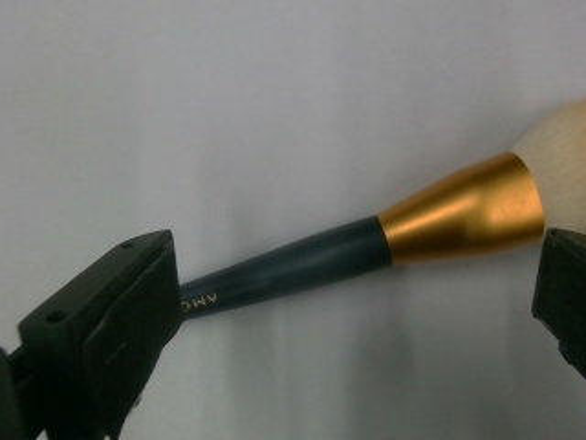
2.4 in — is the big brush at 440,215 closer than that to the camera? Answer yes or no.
No
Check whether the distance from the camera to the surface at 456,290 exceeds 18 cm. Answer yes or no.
No
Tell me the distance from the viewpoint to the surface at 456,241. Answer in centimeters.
11.7 cm
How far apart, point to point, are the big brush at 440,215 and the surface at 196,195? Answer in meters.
0.082 m
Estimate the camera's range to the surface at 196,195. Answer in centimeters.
14.2 cm
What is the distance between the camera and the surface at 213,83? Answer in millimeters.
145 mm
